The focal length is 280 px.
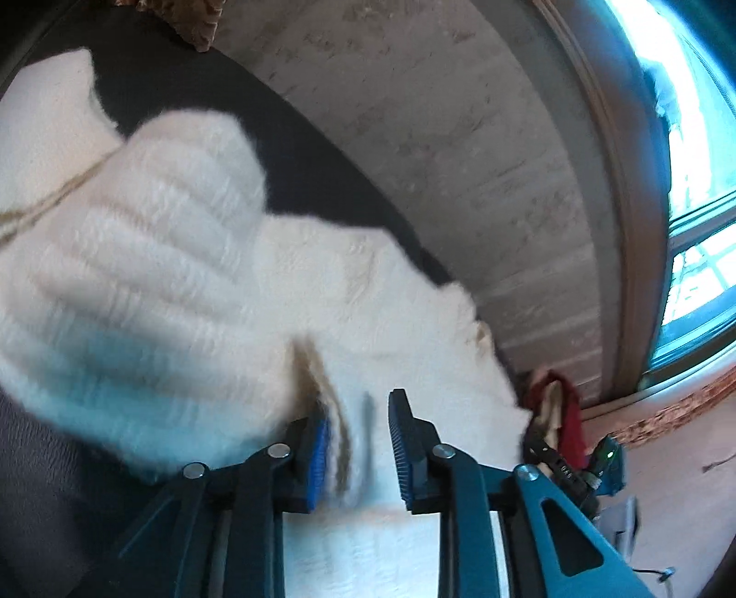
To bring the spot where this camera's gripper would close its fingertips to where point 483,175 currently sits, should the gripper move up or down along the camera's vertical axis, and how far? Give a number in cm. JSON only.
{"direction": "up", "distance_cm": 22.0}

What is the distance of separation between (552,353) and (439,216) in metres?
0.46

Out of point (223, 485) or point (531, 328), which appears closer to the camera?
point (223, 485)

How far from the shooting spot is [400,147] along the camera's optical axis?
309 millimetres

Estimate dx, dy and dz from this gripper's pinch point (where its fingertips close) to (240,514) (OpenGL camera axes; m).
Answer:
(-0.028, -0.011, 0.082)

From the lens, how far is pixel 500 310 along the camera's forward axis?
0.50m

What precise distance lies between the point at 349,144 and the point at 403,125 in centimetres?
7.1

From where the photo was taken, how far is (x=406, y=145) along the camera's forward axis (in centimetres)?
30.4

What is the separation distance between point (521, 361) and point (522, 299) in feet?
0.71

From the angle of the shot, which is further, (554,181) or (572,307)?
(572,307)

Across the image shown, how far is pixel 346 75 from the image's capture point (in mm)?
239

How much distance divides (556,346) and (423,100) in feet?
1.92

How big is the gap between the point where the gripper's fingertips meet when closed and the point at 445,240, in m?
0.34

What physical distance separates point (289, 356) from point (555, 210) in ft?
1.36

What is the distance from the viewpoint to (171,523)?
4.3 cm

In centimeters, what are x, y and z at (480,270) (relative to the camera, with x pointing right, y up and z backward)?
(19.3, 7.6, -44.3)

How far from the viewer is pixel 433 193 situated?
0.35 m

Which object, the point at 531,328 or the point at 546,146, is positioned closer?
the point at 546,146

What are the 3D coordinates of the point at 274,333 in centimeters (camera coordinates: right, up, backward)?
(-4.1, -0.8, -12.5)

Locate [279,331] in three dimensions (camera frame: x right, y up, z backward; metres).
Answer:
(-0.040, -0.007, -0.128)

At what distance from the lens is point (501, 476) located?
0.217ft

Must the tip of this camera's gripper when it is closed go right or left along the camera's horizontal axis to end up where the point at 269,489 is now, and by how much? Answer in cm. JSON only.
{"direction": "left", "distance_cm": 2.4}

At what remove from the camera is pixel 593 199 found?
0.30 meters

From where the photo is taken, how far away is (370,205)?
0.899 feet

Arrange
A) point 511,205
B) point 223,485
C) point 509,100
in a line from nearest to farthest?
point 223,485 < point 509,100 < point 511,205

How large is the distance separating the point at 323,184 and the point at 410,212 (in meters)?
0.20

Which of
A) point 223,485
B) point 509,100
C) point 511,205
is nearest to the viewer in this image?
point 223,485
